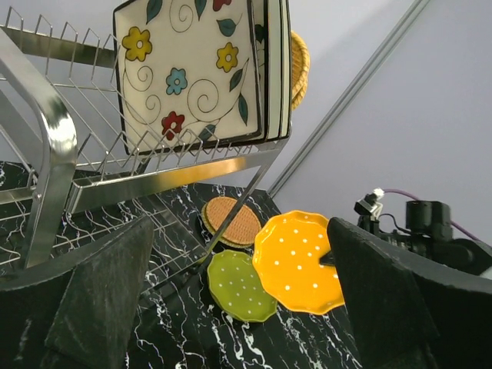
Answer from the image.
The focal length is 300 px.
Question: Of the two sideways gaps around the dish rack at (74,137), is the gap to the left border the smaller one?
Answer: yes

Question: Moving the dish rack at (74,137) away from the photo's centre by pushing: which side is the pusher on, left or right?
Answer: right

